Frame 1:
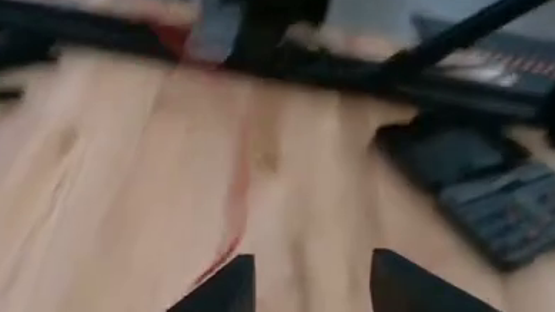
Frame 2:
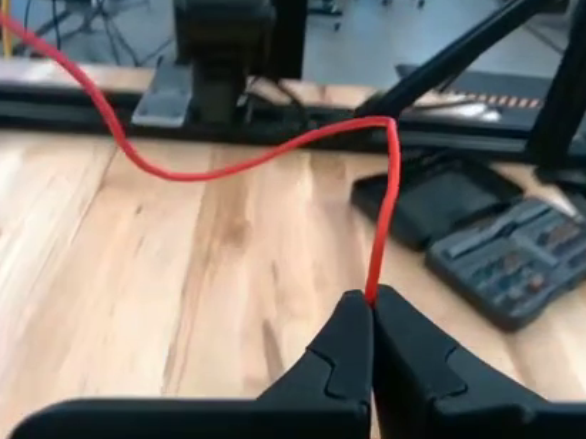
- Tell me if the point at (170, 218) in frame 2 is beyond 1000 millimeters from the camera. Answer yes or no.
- no
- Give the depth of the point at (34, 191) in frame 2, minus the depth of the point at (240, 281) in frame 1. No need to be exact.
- 321 millimeters
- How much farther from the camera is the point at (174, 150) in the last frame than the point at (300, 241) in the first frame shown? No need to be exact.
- 108 millimeters
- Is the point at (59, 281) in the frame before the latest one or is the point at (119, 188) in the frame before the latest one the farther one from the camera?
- the point at (119, 188) in the frame before the latest one
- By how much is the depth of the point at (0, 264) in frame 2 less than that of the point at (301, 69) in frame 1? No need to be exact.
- 209 millimeters
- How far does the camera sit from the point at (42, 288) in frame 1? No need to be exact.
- approx. 294 millimeters
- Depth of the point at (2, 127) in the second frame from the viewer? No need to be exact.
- approx. 476 millimeters
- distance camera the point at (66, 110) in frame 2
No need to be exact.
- approx. 492 millimeters
